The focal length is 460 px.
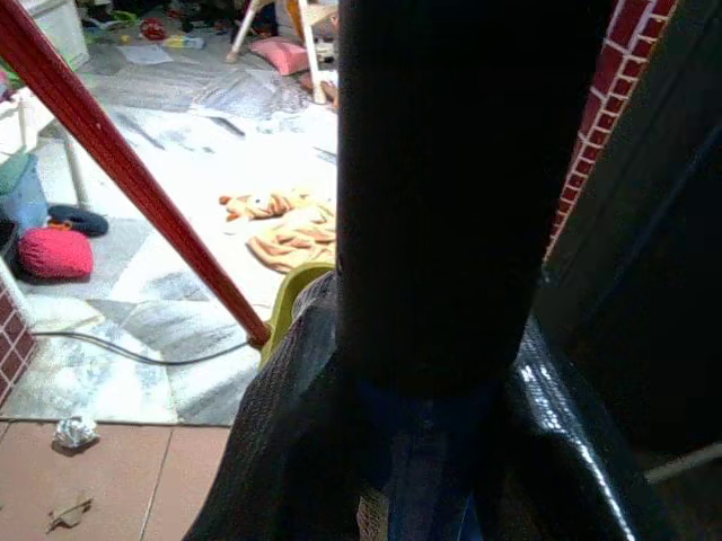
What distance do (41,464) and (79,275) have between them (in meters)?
0.466

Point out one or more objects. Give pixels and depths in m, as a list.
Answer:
- blue handle [420,475]: 0.067 m

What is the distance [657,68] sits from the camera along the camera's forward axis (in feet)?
1.542

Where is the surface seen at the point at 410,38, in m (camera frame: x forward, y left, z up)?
(0.054, -0.006, 0.027)

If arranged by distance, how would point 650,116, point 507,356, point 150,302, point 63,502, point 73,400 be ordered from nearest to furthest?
1. point 507,356
2. point 650,116
3. point 63,502
4. point 73,400
5. point 150,302

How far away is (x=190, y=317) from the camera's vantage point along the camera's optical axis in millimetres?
1066

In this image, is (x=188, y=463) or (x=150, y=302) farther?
(x=150, y=302)

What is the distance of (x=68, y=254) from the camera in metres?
1.098

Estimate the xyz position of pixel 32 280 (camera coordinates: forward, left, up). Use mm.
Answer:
(1093, 774, -34)

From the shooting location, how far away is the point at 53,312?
102.7 cm

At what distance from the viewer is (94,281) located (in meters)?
1.114

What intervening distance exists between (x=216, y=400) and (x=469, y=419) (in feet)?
3.094

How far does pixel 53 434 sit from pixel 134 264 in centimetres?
45.8

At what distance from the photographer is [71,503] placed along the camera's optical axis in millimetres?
761

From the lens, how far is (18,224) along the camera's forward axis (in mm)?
1110

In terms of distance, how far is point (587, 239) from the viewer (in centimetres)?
62.2

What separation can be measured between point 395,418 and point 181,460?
899mm

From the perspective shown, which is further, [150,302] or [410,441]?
[150,302]
